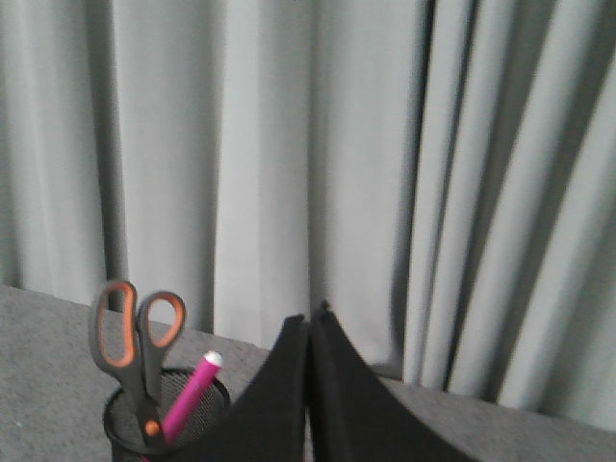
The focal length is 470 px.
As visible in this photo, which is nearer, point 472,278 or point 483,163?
point 483,163

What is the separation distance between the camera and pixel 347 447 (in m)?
0.062

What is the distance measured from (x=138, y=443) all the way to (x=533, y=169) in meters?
0.416

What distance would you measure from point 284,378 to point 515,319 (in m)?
0.516

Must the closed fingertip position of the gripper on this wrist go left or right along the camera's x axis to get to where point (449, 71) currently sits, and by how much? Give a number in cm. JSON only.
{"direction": "right", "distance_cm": 12.7}

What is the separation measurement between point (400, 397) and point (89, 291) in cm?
42.8

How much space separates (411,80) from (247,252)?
264 millimetres

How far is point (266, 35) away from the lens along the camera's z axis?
0.462m

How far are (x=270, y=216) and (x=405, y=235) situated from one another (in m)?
0.153

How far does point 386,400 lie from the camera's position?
0.245 feet

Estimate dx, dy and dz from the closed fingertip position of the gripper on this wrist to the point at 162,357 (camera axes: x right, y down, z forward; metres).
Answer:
(-0.120, 0.078, 0.263)

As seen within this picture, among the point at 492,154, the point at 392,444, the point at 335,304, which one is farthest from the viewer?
the point at 335,304

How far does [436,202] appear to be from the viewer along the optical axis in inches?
19.01

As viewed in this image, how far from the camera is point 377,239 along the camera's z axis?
0.545m

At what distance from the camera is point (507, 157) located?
495 mm

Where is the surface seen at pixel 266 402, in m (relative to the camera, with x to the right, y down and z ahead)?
(-0.007, 0.029, 0.075)

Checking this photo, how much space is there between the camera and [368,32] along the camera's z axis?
1.583 ft

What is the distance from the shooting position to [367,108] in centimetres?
50.6

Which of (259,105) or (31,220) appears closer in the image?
(259,105)

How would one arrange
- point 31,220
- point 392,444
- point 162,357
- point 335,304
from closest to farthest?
point 392,444, point 162,357, point 335,304, point 31,220

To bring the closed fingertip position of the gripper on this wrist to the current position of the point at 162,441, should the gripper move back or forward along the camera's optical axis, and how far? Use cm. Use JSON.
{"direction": "forward", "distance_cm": 23.6}

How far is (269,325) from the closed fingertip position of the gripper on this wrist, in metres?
0.481

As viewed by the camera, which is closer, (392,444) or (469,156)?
(392,444)

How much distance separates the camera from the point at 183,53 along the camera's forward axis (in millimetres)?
517

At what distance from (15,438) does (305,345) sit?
458mm

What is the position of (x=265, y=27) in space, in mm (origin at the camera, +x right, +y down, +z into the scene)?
(-45, -187, 459)

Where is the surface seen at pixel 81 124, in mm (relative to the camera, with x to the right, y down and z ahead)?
(-273, -114, 564)
